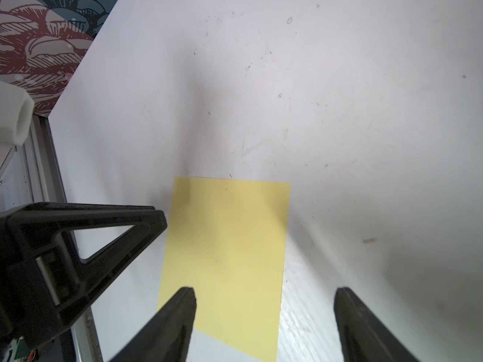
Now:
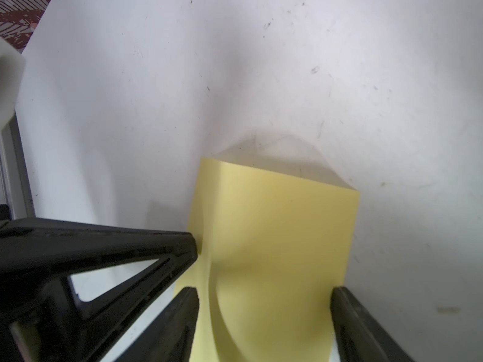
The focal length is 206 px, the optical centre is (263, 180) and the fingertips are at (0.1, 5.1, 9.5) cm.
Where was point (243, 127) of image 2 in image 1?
[233, 137]
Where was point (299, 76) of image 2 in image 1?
[270, 100]
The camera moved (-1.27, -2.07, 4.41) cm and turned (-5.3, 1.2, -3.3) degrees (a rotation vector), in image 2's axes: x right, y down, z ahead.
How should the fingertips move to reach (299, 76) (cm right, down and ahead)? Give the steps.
Match in image 1: (270, 100)
Lens distortion: small
With the camera's turn undone = (270, 100) rotated by (5.3, -1.2, 3.3) degrees = (271, 78)
Parallax in x = 271 - 299 = -28 px
Pixels from centre = 271 - 263 = 8 px
Depth = (focal length * move right - pixels from centre * move ahead) / parallax = (206 * (-1.27) - 8 * 4.41) / (-28) = (-261.62 - 35.28) / (-28) = -296.9 / (-28) = 10.6 cm
Right of the camera ~ 1.9 cm
Down from the camera ~ -5.0 cm
From the fingertips = (right, down, depth) - fingertips = (1.9, -5.0, 10.6) - (0.1, 5.1, 9.5) = (1.8, -10.1, 1.1) cm
Would the fingertips close on that exact spot? no
